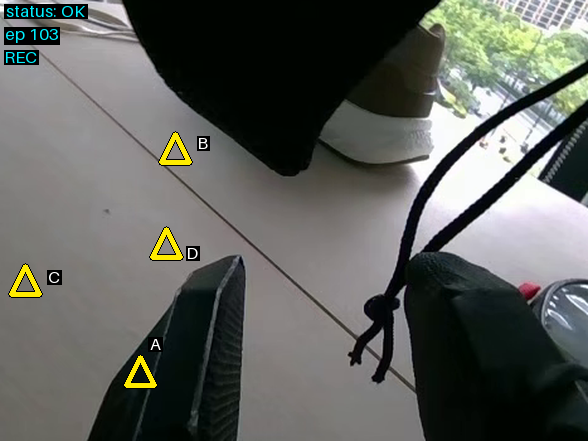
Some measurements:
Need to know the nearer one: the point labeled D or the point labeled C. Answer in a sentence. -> The point labeled C is closer to the camera.
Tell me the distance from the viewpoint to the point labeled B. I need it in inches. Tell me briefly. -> About 12.2 inches from the camera.
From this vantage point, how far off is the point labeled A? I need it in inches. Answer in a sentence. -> It's 2.5 inches away.
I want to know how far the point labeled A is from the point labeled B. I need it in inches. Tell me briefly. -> About 10.3 inches, straight-line.
